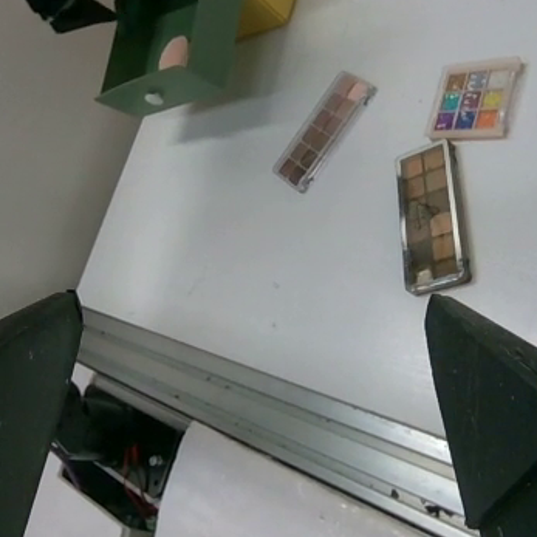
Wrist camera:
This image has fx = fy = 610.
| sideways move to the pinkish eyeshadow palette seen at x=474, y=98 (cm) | 17.4 right |
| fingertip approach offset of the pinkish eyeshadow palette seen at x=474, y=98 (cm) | 33.9 |
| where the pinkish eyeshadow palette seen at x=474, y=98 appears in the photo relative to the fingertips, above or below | above |
